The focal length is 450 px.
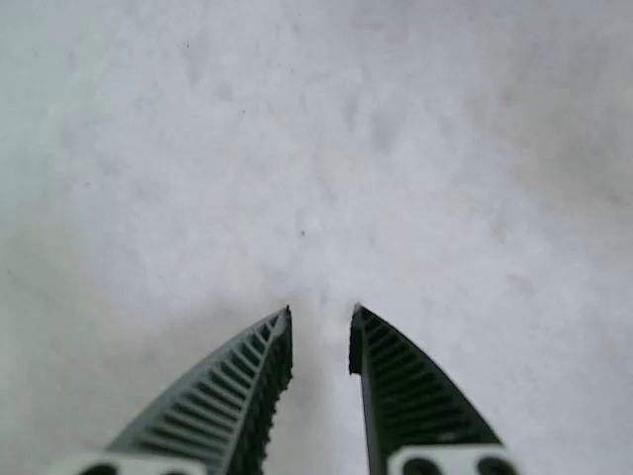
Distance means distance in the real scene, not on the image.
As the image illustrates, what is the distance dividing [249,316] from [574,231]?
114 millimetres

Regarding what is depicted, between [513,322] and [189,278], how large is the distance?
0.363 feet

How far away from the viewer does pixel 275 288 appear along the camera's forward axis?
0.507ft

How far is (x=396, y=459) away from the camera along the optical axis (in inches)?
2.98

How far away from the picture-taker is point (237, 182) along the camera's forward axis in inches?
6.50

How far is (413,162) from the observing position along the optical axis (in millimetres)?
161

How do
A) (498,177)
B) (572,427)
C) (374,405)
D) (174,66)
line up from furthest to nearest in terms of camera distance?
(174,66) → (498,177) → (572,427) → (374,405)

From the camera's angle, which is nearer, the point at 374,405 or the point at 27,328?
the point at 374,405

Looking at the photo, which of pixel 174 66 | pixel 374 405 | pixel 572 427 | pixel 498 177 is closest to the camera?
pixel 374 405

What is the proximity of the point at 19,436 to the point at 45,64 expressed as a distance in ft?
0.470

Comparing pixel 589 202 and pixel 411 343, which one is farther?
pixel 589 202

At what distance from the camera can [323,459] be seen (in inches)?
5.53

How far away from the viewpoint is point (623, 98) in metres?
0.161

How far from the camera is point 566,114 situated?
16.1 cm

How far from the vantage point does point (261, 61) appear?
6.94 inches

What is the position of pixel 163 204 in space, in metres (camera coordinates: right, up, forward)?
(-0.057, 0.013, 0.165)

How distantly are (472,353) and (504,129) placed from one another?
8.0 centimetres

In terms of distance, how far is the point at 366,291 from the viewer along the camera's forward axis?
5.98 inches

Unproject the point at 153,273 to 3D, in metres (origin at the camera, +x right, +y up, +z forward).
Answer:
(-0.058, -0.012, 0.159)

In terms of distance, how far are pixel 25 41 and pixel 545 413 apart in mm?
243

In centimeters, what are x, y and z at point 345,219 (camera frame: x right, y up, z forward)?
(1.0, 0.7, 15.9)

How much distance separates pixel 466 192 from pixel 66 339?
0.489 feet
